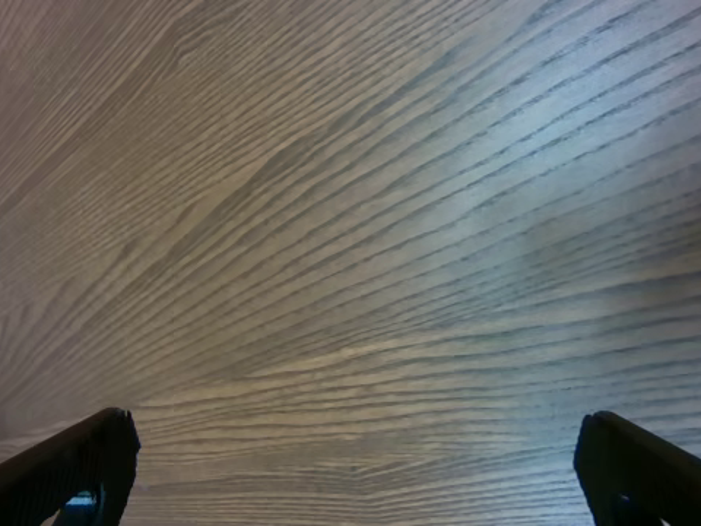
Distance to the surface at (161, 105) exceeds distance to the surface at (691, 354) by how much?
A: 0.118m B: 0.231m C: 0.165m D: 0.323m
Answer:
A
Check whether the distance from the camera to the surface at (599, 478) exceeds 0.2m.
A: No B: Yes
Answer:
A
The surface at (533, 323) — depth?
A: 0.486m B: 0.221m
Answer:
B
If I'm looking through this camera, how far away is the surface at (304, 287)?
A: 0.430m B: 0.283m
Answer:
B
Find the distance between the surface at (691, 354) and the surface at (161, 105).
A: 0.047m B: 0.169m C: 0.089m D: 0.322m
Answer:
D
